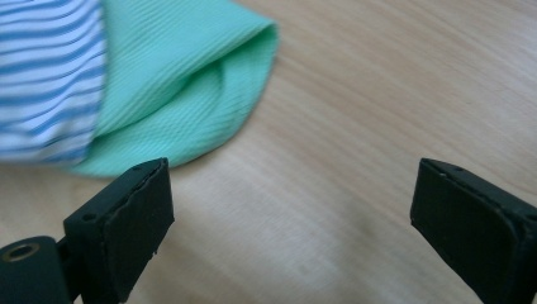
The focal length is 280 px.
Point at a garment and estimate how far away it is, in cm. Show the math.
Position in the image: (193, 47)
Opposite edges: (106, 77), (252, 108)
Size in pixels = √((252 - 106)² + (108 - 77)²) = 149 px
True size ≈ 7.0 cm
Depth = focal length × true size / size in pixels = 280 × 7.0 / 149 = 13.2 cm
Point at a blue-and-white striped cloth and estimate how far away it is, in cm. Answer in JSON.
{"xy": [51, 29], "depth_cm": 13.1}
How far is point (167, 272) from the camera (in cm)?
10.3
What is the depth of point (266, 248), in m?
0.109
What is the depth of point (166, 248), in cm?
10.6
